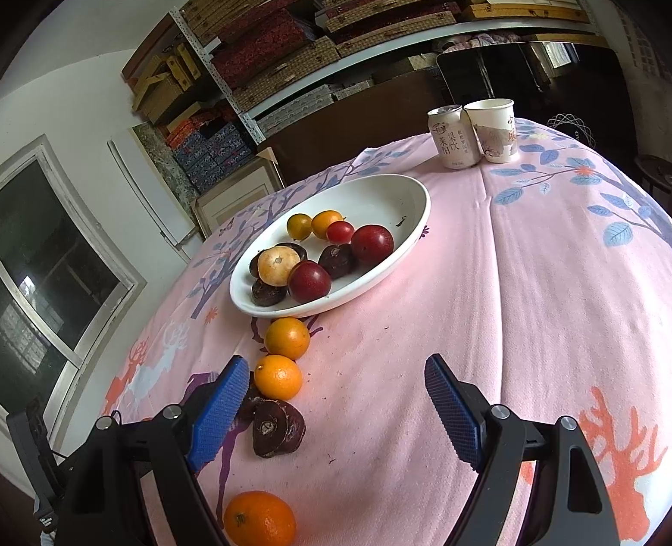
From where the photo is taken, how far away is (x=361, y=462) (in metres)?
0.128

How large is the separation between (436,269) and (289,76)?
1149 mm

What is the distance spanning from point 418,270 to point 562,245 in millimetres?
133

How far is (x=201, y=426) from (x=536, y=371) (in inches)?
6.50

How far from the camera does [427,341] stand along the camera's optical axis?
17.3 cm

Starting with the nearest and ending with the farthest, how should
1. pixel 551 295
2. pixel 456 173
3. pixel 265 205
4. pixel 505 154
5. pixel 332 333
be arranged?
pixel 551 295 → pixel 332 333 → pixel 505 154 → pixel 456 173 → pixel 265 205

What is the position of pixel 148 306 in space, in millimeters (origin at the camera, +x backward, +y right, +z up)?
(-1138, -987, -159)

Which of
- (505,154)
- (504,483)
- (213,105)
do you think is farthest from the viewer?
(213,105)

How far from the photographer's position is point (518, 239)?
0.616 feet

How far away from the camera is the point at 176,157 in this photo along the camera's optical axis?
4.453ft

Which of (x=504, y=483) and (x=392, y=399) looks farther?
(x=392, y=399)

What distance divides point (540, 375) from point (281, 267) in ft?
0.755

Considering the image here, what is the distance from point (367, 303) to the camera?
0.230 metres

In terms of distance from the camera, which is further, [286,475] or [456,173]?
[456,173]

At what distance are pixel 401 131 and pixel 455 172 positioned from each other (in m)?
0.798

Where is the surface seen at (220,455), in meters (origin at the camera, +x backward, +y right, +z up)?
(-0.171, -0.100, -0.153)

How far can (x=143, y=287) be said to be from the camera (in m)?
1.148

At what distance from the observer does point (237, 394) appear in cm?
9.6

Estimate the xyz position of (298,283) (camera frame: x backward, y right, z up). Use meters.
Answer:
(-0.229, -0.033, -0.009)

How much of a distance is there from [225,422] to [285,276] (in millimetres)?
181

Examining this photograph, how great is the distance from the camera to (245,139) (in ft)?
4.091

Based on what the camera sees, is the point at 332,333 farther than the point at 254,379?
Yes

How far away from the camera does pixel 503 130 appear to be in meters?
0.256
